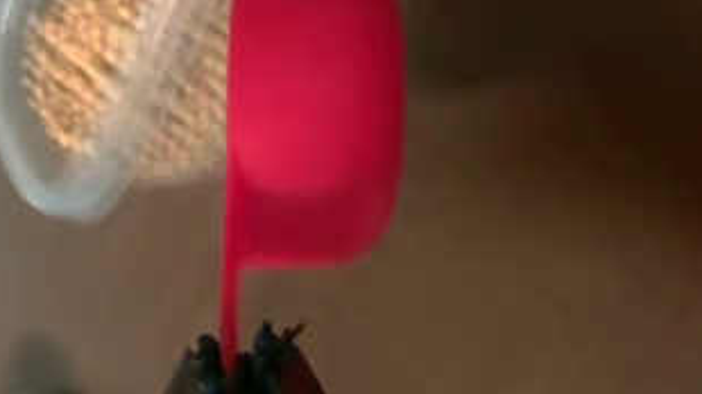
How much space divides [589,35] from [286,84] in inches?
4.67

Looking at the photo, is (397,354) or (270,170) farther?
(397,354)

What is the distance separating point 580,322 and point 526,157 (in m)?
0.04

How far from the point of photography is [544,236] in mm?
200

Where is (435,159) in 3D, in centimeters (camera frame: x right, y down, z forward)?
(2.4, -1.1, 22.2)

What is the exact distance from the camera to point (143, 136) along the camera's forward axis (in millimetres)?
225

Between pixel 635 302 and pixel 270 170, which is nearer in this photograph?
pixel 270 170

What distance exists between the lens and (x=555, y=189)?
0.20 m

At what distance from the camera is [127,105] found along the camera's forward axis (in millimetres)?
210

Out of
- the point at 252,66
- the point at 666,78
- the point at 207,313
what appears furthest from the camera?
the point at 207,313

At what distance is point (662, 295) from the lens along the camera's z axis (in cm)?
18.1

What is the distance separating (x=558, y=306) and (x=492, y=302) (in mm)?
18

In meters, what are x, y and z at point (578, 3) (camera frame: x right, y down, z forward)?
(0.056, -0.049, 0.194)

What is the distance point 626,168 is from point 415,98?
0.07 m

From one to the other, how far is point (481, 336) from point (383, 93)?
125mm

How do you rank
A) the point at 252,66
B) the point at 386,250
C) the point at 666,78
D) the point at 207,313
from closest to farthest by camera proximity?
1. the point at 252,66
2. the point at 666,78
3. the point at 386,250
4. the point at 207,313

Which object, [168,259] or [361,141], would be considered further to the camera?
[168,259]

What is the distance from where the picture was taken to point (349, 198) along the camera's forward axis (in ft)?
0.34

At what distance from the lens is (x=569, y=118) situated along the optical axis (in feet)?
0.64

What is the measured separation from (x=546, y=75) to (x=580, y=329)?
0.06 m

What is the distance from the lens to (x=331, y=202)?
0.335 ft

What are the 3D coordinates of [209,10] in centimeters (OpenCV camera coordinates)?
(-4.3, -5.7, 21.6)

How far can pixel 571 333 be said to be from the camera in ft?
0.64
